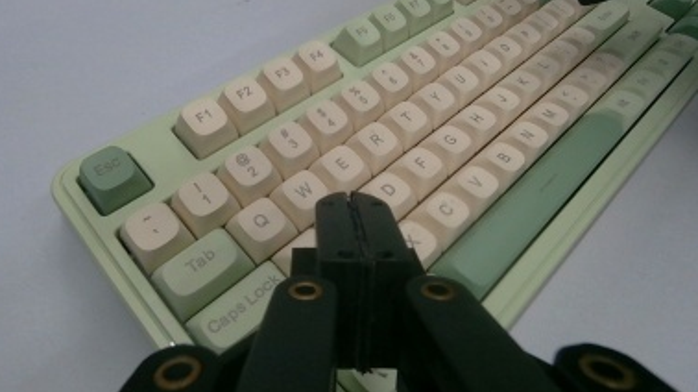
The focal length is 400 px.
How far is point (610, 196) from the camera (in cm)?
16.1
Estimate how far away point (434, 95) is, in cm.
17.2
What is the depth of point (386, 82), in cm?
17.0
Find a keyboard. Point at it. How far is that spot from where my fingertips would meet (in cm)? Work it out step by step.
Where the fingertips would meet: pixel (341, 230), depth: about 11.4 cm
Keyboard: pixel (394, 139), depth: about 15.8 cm
Ahead = object depth - fingertip depth = 15.8 - 11.4 = 4.4 cm
Right of the fingertips: about 2.5 cm
Down from the fingertips: about -3.3 cm
Total distance = sqrt(ahead^2 + right^2 + down^2) = sqrt(4.4^2 + 2.5^2 + (-3.3)^2) = 6.0 cm
